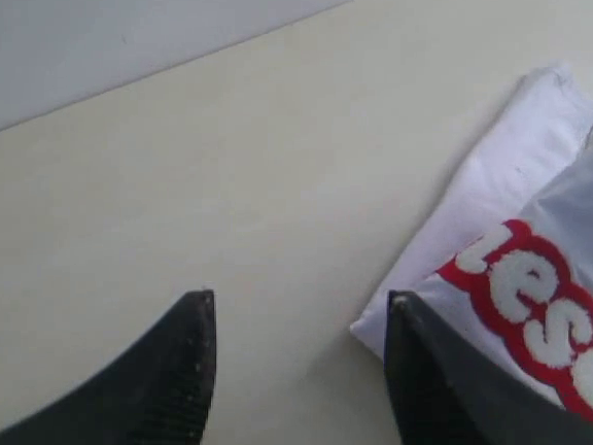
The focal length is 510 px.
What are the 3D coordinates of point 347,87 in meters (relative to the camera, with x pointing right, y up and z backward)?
(0.045, 0.121, -0.445)

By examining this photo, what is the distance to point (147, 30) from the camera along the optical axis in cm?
38.6

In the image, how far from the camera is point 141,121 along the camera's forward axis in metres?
0.40

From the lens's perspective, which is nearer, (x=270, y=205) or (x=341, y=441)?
(x=341, y=441)

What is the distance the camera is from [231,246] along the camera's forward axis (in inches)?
14.26

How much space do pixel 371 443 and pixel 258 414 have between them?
0.227ft

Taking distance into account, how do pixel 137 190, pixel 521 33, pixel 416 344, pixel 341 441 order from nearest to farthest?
pixel 416 344 < pixel 341 441 < pixel 137 190 < pixel 521 33

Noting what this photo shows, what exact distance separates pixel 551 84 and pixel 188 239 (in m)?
0.36

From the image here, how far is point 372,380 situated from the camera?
330 millimetres

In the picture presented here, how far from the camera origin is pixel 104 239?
1.163 ft

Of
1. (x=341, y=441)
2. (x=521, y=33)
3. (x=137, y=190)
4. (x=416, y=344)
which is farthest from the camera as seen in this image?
(x=521, y=33)

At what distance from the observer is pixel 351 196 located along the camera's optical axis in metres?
0.39

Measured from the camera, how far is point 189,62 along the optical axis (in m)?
0.44

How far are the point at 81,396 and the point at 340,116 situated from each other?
1.238ft

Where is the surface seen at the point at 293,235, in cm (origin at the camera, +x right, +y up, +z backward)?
(-0.2, -0.9, -37.2)

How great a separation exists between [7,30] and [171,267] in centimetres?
18.5

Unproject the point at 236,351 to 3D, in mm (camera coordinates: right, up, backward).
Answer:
(-38, -82, -329)

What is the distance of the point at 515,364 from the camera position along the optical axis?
9.08 inches

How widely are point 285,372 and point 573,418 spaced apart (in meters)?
0.27

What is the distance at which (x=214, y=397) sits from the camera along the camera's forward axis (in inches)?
12.41

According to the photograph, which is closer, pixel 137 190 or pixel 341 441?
pixel 341 441

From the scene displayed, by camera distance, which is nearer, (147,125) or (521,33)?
(147,125)

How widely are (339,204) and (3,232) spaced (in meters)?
0.24
